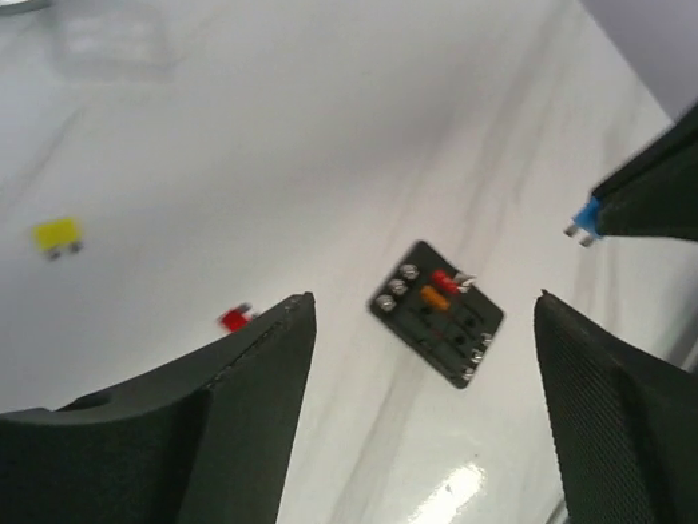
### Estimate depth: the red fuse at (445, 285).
350 mm.

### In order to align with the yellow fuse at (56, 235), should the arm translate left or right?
Left.

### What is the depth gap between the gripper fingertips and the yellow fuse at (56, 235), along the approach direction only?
94 mm.

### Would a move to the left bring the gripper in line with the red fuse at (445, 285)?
No.

